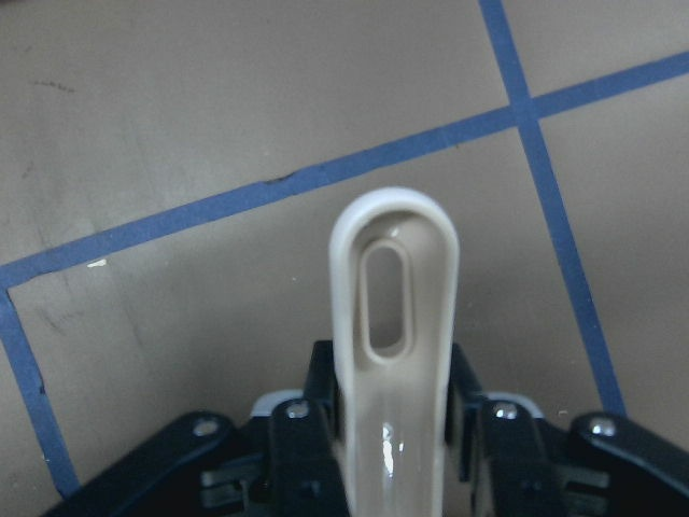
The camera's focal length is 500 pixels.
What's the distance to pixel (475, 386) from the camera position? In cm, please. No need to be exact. 12 centimetres
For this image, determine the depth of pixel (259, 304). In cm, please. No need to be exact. 21 centimetres
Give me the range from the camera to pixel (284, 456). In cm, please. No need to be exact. 9 centimetres
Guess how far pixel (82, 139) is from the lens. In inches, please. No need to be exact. 8 inches
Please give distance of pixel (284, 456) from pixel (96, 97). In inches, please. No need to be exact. 7 inches
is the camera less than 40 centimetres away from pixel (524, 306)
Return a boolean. true
